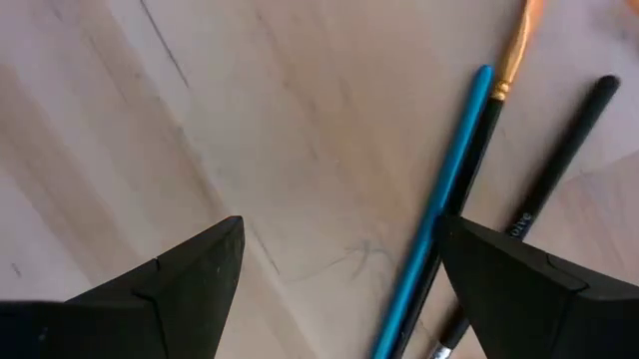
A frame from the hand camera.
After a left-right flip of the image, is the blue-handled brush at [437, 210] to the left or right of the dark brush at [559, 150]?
right
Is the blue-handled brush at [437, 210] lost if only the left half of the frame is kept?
yes
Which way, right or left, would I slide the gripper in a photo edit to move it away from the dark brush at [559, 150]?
left
